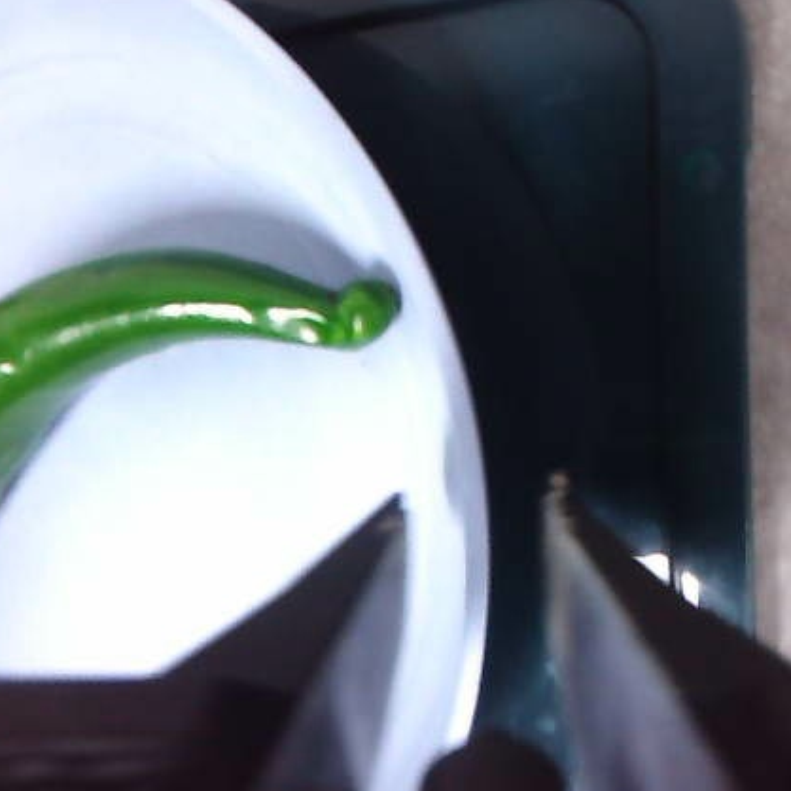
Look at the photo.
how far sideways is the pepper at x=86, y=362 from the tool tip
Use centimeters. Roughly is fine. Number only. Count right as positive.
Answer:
-7
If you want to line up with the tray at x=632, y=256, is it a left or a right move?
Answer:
right
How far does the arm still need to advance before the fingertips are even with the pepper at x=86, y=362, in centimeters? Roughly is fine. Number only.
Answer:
3
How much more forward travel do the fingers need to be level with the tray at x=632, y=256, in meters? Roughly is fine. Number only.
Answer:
0.02
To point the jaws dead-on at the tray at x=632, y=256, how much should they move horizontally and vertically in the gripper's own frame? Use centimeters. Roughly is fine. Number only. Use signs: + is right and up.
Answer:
3, 4
